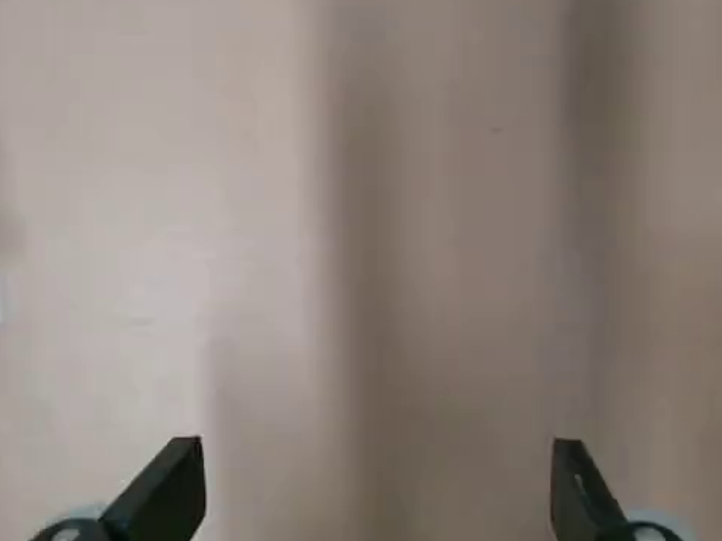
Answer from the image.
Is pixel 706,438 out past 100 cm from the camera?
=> Nope
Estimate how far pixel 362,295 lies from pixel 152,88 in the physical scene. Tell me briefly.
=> Roughly 25.4 cm in a straight line.
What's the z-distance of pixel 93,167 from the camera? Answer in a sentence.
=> The camera is 52.1 cm from pixel 93,167.
